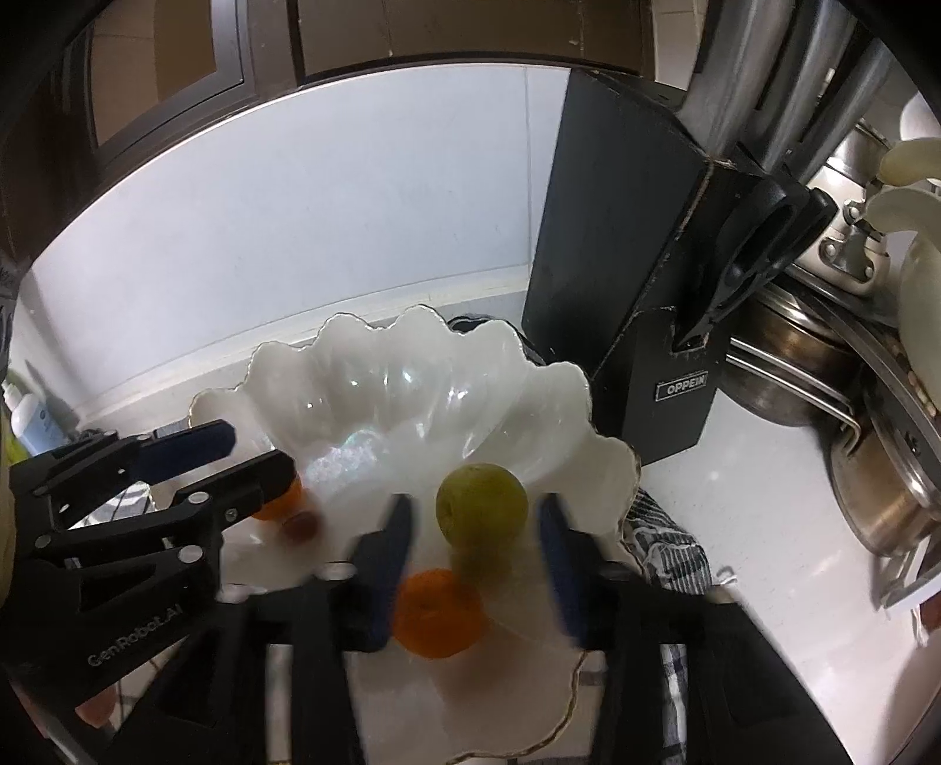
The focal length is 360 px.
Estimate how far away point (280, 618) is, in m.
0.06
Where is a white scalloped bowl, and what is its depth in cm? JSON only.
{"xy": [412, 330], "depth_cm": 25.2}
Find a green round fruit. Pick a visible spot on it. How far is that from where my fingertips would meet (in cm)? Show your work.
Where the fingertips would meet: at (479, 505), depth ~ 12.9 cm
Green round fruit: at (483, 506), depth ~ 16.9 cm
Ahead = object depth - fingertip depth = 16.9 - 12.9 = 4.0 cm
Right of the fingertips ~ 0.2 cm
Down from the fingertips ~ 1.2 cm
Total distance = sqrt(ahead**2 + right**2 + down**2) = sqrt(4.0**2 + 0.2**2 + 1.2**2) = 4.2 cm
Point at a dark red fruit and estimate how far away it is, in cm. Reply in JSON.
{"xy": [303, 527], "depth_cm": 20.6}
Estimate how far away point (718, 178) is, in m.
0.08
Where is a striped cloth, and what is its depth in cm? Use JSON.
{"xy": [665, 548], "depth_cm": 18.4}
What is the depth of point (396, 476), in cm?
23.2
